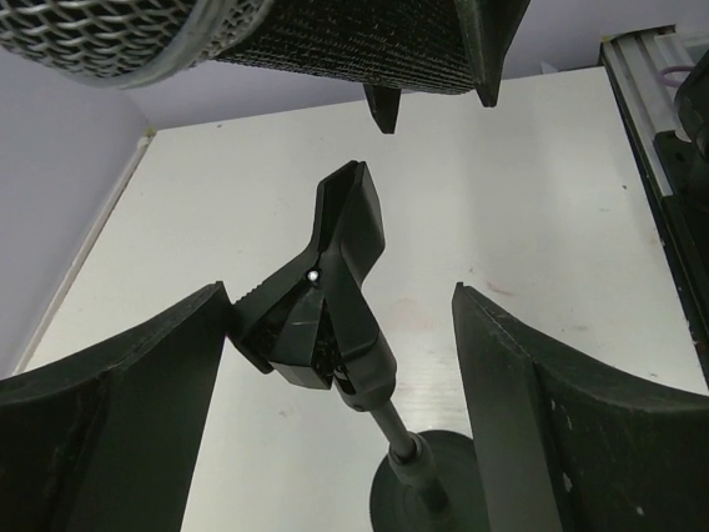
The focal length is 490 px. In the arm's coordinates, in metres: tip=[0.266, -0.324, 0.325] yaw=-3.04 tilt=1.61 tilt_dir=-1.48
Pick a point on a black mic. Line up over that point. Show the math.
Black mic: pixel (120, 10)
Going straight down, the gripper lands at: (339, 299)
Error right in the picture ≈ 0.002 m
Error up in the picture ≈ -0.020 m, ignoring height (the point only appears above the landing spot because of the viewpoint)
Picture right, in the arm's axes = (cos(yaw), sin(yaw)) = (cos(-3.04), sin(-3.04)) = (-0.995, -0.101)
Picture up, in the arm's axes = (-sin(yaw), cos(yaw)) = (0.101, -0.995)
Move = error right · picture right + error up · picture up = 0.002 · (-0.995, -0.101) + (-0.020) · (0.101, -0.995) = (-0.004, 0.020) m
New position = tip + move = (0.266, -0.324) + (-0.004, 0.020) = (0.262, -0.304) m
Distance to move = √((-0.004)² + 0.020²) = 0.02040 m
Lined up to begin with (within 0.02 m)? 0.02040 ≥ 0.02, so no
